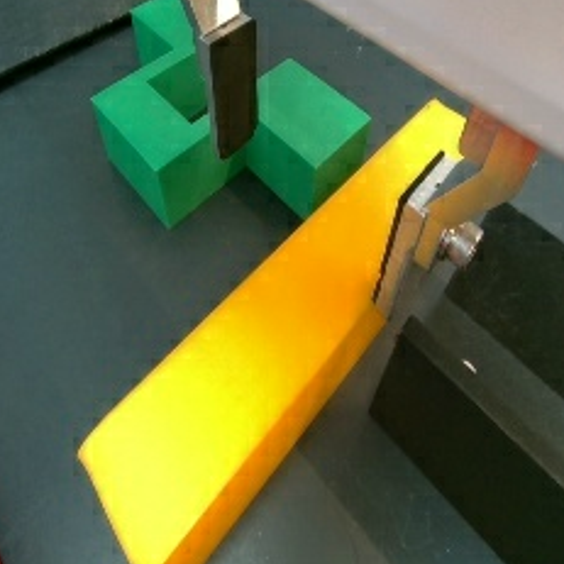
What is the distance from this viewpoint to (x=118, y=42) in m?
0.282

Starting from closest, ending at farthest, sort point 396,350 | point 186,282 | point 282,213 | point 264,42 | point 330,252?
point 396,350 → point 330,252 → point 186,282 → point 282,213 → point 264,42

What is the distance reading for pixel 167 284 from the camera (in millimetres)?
184

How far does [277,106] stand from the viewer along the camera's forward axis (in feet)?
0.662

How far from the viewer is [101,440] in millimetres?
112

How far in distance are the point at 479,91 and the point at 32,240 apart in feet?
0.680

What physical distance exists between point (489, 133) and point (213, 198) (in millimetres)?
150

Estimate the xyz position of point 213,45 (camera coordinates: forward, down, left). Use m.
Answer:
(0.146, -0.068, 0.026)

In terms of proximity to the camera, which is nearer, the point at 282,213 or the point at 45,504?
the point at 45,504

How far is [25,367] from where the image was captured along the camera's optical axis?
0.161 metres

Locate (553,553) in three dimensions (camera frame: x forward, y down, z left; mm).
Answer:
(113, 60, -80)

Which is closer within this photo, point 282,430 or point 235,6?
point 282,430

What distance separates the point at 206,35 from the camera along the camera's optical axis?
5.78 inches

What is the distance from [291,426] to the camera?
0.435ft

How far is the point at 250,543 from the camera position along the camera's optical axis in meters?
0.134

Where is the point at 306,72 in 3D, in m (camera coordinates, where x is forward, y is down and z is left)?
(0.218, -0.090, -0.014)

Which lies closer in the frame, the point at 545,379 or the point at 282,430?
the point at 282,430

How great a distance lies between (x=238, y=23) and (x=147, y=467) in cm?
12.6

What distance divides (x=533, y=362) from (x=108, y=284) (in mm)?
192

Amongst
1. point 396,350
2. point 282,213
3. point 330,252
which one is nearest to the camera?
point 396,350

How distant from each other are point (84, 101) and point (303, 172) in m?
0.161

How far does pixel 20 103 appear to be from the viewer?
245 mm

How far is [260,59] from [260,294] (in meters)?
0.188
